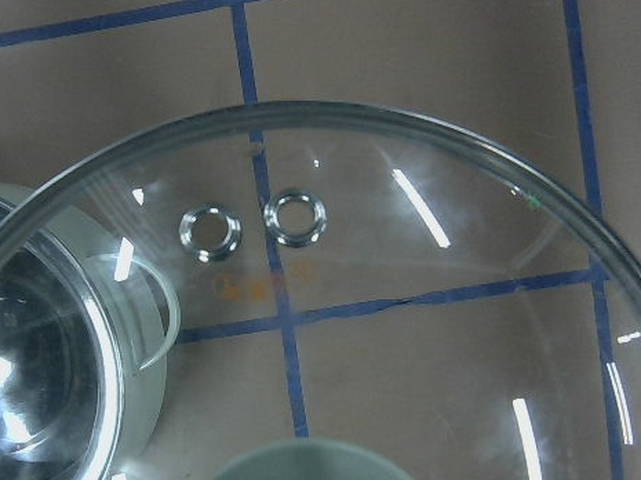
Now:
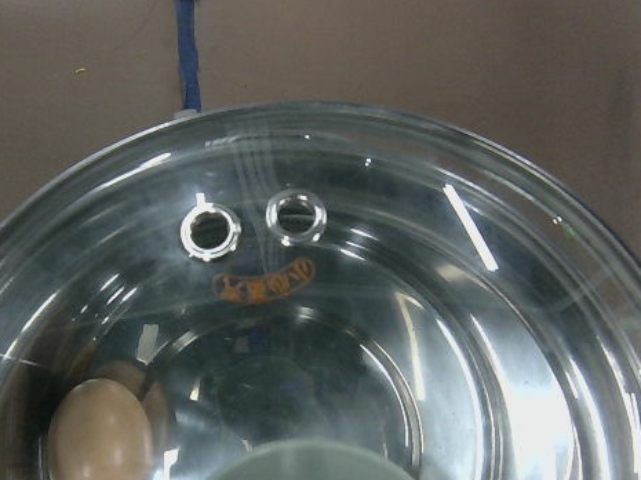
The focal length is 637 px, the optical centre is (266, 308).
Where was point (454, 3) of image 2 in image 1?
[96, 52]
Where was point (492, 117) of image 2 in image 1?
[133, 127]
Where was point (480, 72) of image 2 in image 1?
[120, 97]
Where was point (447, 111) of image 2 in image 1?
[102, 126]
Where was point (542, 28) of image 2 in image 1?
[159, 61]
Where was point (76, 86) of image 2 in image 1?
out of view
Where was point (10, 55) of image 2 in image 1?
out of view
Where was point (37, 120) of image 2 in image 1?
out of view
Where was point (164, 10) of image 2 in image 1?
out of view
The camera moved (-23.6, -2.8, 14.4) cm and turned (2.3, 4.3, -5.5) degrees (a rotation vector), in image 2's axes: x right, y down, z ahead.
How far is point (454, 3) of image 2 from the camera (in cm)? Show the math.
Same point in image 1: (96, 52)
Lens distortion: small
Corrected for the turn = (96, 52) rotated by (-2.3, -4.3, 5.5) degrees = (71, 59)
Shift in x = 71 - 454 = -383 px
Pixels from centre = 71 - 266 = -195 px
Depth = (focal length * move right - pixels from centre * move ahead) / shift = (637 * (-23.6) - (-195) * 14.4) / (-383) = (-15033.2 - (-2808)) / (-383) = -12225.2 / (-383) = 31.9 cm
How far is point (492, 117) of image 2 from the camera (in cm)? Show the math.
Same point in image 1: (133, 127)
Lens distortion: small
Corrected for the turn = (133, 127) rotated by (-2.3, -4.3, 5.5) degrees = (101, 137)
Shift in x = 101 - 492 = -391 px
Pixels from centre = 101 - 266 = -165 px
Depth = (focal length * move right - pixels from centre * move ahead) / shift = (637 * (-23.6) - (-165) * 14.4) / (-391) = (-15033.2 - (-2376)) / (-391) = -12657.2 / (-391) = 32.4 cm
